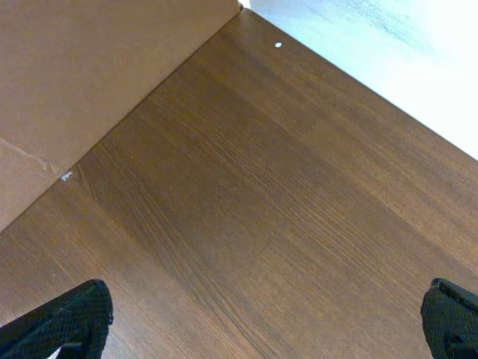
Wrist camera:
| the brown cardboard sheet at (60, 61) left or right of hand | Left |
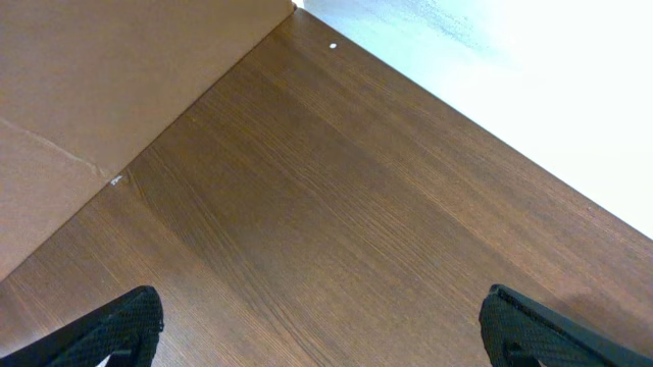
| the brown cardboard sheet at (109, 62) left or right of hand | Left |
